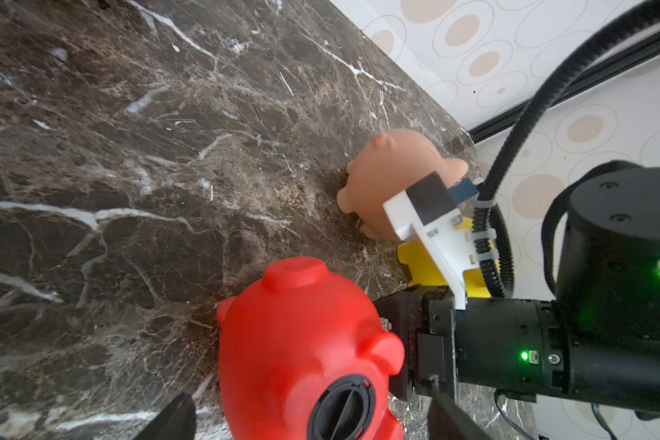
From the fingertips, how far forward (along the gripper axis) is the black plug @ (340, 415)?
2.1 centimeters or so.
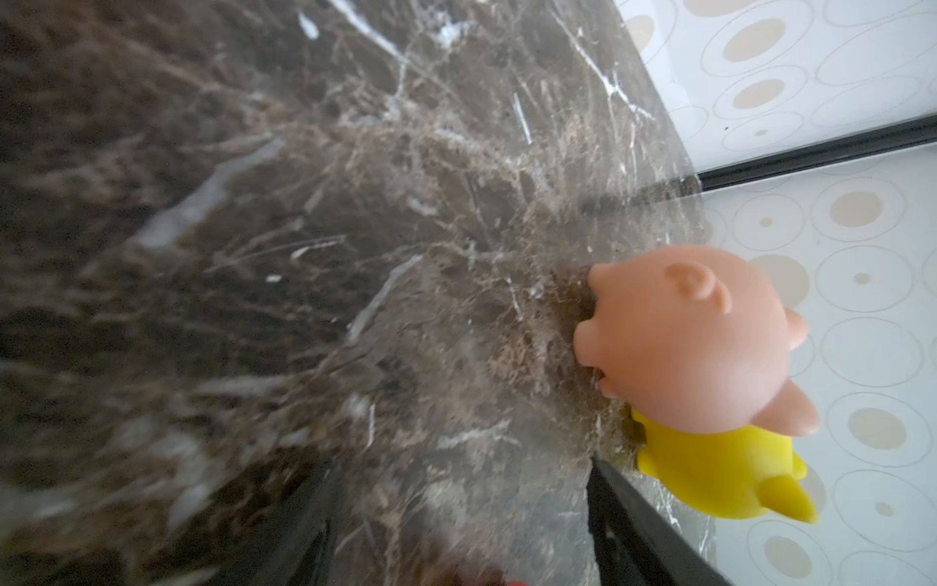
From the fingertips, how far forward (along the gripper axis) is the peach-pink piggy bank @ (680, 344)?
8.1 centimeters or so.
